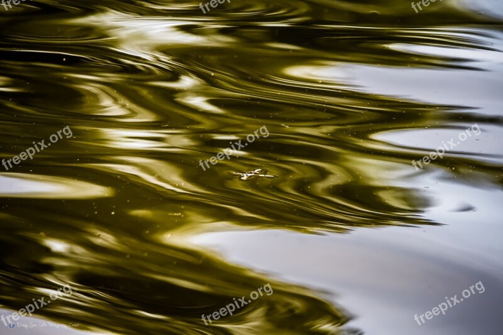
[INFO] the small floating debris near (x=253, y=174) z distance from camera: 94.5cm
[INFO] the small floating debris near (x=253, y=174) major axis length: 6.0cm
